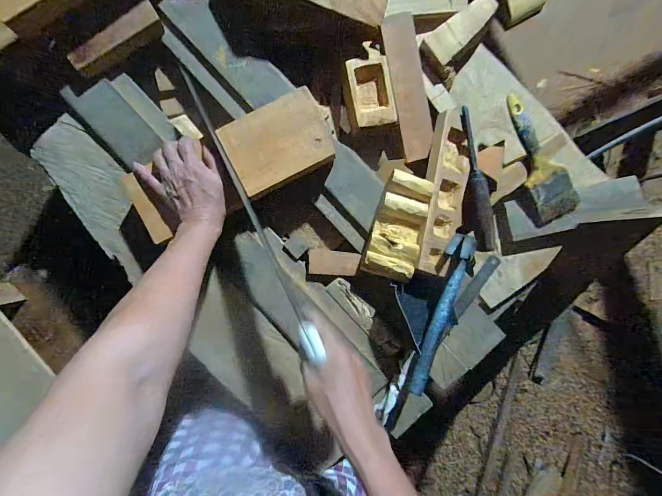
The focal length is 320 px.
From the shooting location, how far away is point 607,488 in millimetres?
1248

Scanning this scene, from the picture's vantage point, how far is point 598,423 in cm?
124.0

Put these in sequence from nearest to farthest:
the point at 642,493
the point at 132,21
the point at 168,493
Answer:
the point at 168,493 → the point at 132,21 → the point at 642,493

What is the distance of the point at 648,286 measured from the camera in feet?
4.315

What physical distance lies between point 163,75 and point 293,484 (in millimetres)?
621

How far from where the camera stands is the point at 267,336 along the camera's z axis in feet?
1.641

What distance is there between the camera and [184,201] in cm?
40.4

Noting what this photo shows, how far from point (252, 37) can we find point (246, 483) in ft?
1.927

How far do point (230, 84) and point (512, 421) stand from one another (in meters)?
1.452

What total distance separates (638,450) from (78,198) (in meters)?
1.827

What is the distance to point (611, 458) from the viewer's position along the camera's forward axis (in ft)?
4.079

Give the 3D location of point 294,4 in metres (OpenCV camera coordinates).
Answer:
(-0.052, -0.341, 0.442)

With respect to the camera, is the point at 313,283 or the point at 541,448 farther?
the point at 541,448

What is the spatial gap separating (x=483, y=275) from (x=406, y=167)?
0.677ft

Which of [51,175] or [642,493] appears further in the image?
[642,493]

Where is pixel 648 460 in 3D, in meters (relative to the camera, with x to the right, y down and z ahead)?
(1.110, 0.744, 1.155)

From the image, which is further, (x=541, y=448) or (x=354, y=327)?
(x=541, y=448)

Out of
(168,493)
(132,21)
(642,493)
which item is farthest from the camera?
(642,493)

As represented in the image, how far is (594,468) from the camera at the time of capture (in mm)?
1255

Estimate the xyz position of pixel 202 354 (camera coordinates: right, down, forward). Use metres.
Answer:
(-0.202, 0.167, 0.504)

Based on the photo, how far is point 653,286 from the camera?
1305 mm

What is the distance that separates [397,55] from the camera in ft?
1.592

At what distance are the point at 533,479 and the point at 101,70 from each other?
5.768 feet
